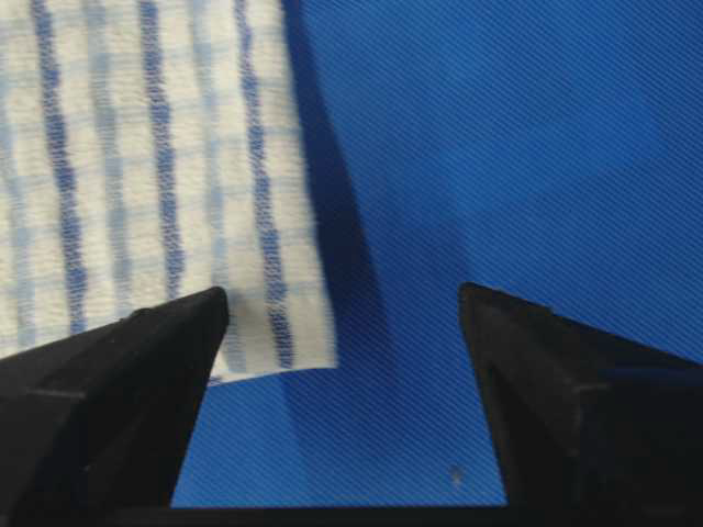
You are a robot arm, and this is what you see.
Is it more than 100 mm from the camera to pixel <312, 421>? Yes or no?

Yes

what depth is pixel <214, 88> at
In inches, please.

Around 6.4 in

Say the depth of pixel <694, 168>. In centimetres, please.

Around 17.7 cm

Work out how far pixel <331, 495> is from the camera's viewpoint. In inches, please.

Around 6.7 in

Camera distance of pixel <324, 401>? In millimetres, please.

Around 172 mm

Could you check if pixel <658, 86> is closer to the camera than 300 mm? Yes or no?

Yes

